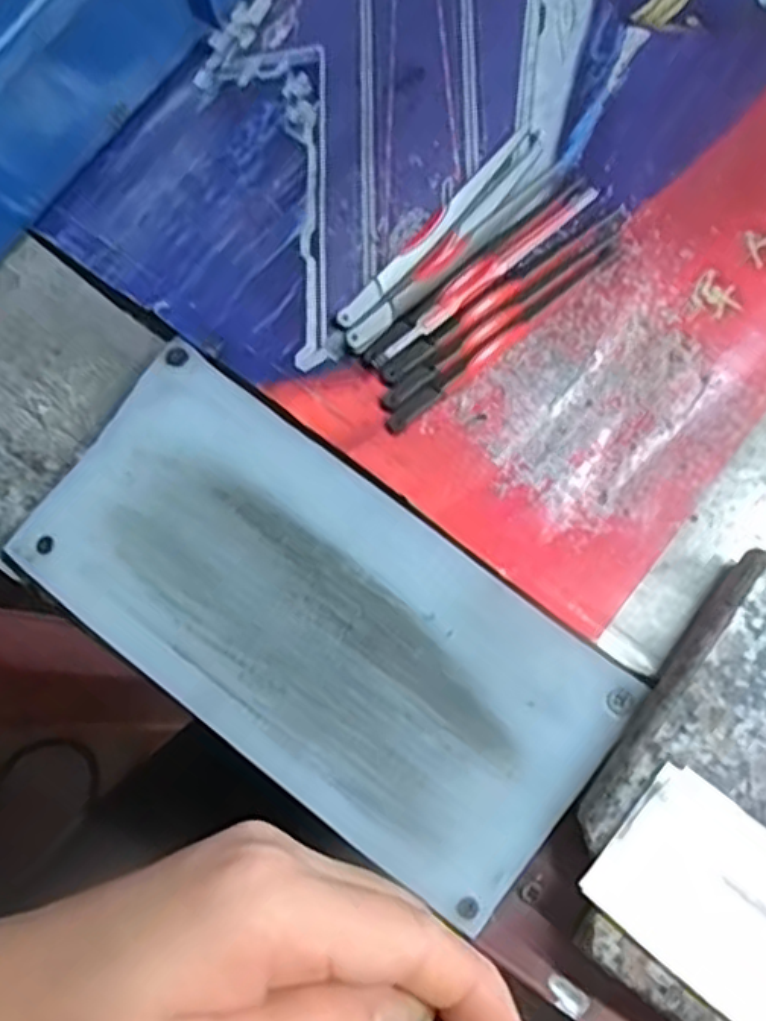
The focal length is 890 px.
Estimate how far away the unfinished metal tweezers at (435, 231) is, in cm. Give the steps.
Opposite edges: (533, 132), (340, 329)
True span across the view ≈ 9.8 cm
Span in the image = √((533 - 340)² + (329 - 132)²) = 276 px
Depth = focal length × true span / span in the image = 890 × 9.8 / 276 = 31.6 cm
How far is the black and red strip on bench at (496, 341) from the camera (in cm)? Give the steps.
Opposite edges: (388, 431), (613, 234)
True span across the view ≈ 10.3 cm
Span in the image = √((613 - 388)² + (431 - 234)²) = 299 px
Depth = focal length × true span / span in the image = 890 × 10.3 / 299 = 30.7 cm
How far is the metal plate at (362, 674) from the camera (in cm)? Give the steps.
Opposite edges: (78, 458), (562, 818)
True span across the view ≈ 19.6 cm
Span in the image = √((562 - 78)² + (818 - 458)²) = 603 px
Depth = focal length × true span / span in the image = 890 × 19.6 / 603 = 28.9 cm
